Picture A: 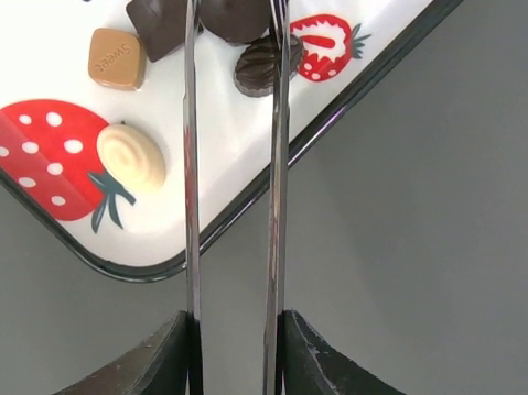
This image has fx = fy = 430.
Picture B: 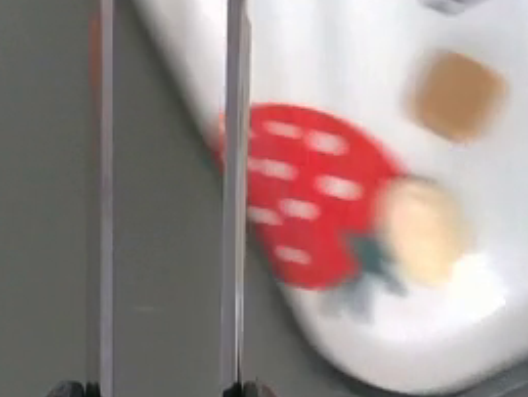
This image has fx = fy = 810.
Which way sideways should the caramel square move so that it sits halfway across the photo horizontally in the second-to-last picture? right
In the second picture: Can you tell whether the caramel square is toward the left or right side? right
